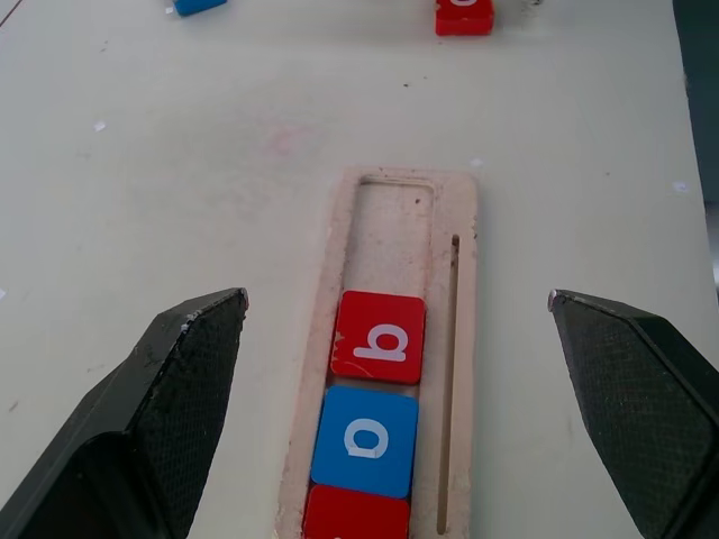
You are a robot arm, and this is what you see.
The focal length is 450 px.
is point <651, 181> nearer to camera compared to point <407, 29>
yep
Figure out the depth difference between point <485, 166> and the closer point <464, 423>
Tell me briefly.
About 2.0 inches further away.
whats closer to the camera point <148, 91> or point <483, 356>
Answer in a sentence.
Point <483, 356> is the nearer one.
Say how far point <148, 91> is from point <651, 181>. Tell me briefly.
Estimated: 9.6 inches.
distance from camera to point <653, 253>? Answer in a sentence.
I'd estimate 6.9 inches.
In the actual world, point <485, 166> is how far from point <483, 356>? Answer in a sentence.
They're about 3.4 inches apart.
